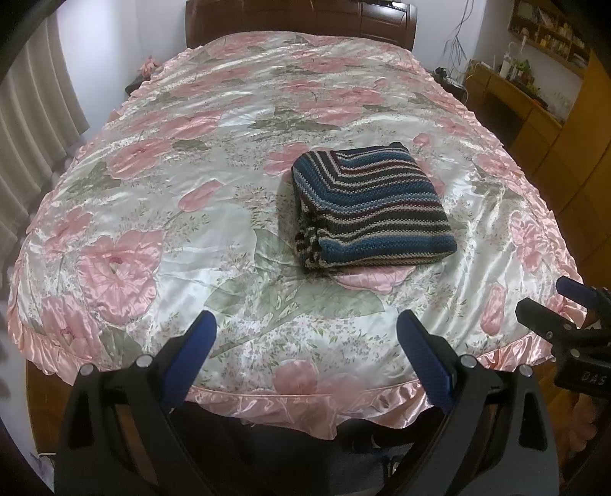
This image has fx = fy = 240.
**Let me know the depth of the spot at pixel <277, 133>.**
560 mm

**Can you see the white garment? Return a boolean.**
false

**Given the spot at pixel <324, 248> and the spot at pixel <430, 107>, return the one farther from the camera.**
the spot at pixel <430, 107>

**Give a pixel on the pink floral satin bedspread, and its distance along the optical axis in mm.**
<160, 198>, 398 mm

